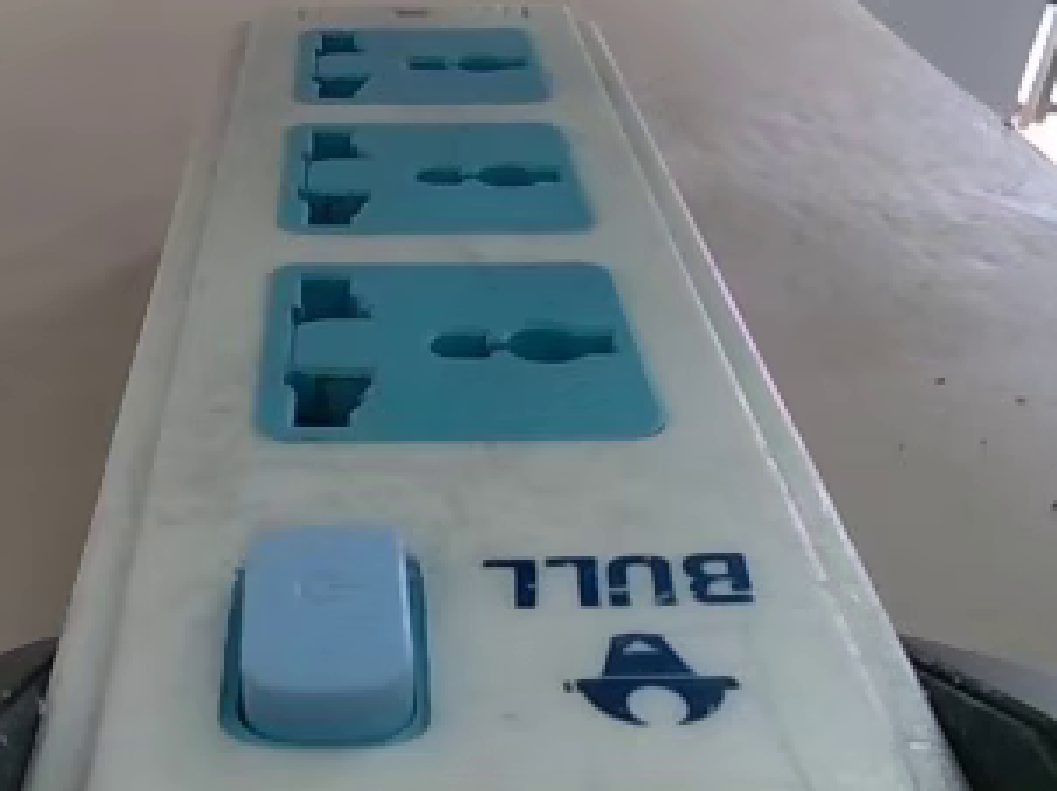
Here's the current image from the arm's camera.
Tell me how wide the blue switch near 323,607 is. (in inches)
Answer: Around 0.4in, I'd say.
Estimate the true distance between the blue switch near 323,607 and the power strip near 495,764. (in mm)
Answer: Roughly 15mm.
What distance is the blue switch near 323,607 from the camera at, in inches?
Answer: 3.4in from the camera.
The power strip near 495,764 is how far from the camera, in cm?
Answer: 8.1cm from the camera.
